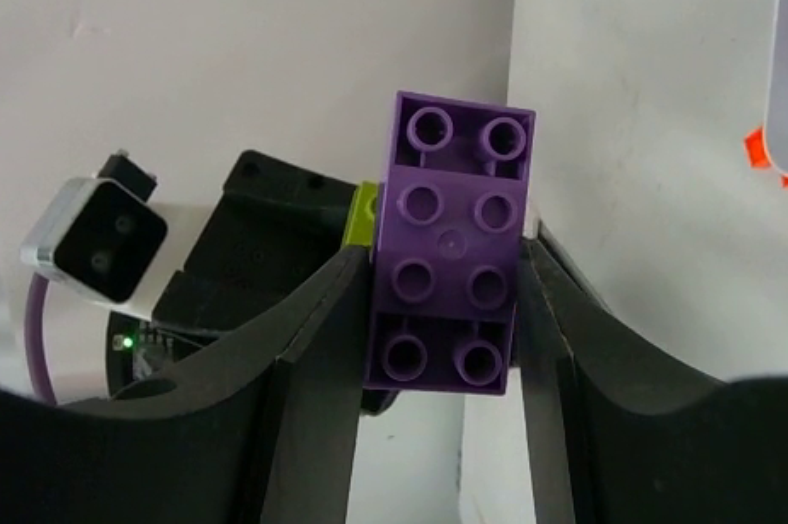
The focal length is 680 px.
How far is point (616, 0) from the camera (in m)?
0.48
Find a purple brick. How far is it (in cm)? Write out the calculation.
Pixel: (451, 206)
Edges: (433, 388), (462, 103)
Span in pixels = sqrt((462 - 433)^2 + (388 - 103)^2) = 286 px
Actual span ≈ 6.0 cm
Distance = focal length * actual span / span in pixels = 680 * 6.0 / 286 = 14.3 cm
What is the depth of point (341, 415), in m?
0.11
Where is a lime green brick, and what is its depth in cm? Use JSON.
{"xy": [359, 215], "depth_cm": 26.6}
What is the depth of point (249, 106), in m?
0.73
